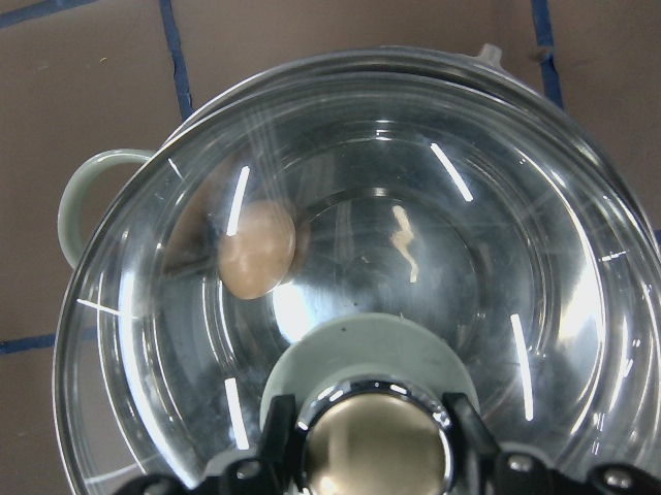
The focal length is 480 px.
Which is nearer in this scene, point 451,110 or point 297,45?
point 451,110

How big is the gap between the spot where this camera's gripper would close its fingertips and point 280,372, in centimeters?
3.4

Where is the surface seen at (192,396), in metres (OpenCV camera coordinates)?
(-0.070, 0.075, 0.233)

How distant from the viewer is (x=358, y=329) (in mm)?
160

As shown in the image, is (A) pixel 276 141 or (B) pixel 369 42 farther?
(B) pixel 369 42

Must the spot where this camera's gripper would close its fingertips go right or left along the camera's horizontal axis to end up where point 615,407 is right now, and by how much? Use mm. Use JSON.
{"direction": "right", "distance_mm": 107}

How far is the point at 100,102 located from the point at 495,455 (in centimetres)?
34.0

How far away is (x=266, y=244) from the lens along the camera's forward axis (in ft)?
0.863

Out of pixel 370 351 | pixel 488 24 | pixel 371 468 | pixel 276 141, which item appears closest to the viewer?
pixel 371 468

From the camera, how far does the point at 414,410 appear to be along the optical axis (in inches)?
5.25

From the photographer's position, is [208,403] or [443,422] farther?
[208,403]

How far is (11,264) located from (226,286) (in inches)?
8.01

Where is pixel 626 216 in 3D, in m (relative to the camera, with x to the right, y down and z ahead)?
(0.110, -0.011, 0.181)

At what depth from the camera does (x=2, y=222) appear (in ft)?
1.169

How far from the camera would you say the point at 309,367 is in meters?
0.155

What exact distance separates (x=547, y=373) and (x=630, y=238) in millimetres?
100

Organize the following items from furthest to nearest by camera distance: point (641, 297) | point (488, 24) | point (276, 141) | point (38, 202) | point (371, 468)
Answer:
point (38, 202)
point (488, 24)
point (276, 141)
point (641, 297)
point (371, 468)

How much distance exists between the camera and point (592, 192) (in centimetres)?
18.7

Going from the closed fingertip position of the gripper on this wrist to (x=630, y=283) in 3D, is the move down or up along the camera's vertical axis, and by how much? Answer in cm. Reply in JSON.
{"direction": "up", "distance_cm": 4.5}

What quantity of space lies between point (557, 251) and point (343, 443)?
0.156m

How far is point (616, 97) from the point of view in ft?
0.983

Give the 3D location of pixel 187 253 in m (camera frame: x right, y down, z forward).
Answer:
(-0.074, 0.004, 0.237)

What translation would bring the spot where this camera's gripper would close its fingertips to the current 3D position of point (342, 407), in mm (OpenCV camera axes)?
(-9, -14, -26)

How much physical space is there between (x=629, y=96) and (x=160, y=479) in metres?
0.329

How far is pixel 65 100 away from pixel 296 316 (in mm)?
231

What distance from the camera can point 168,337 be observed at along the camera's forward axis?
9.17 inches

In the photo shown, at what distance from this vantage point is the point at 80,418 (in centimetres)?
19.8
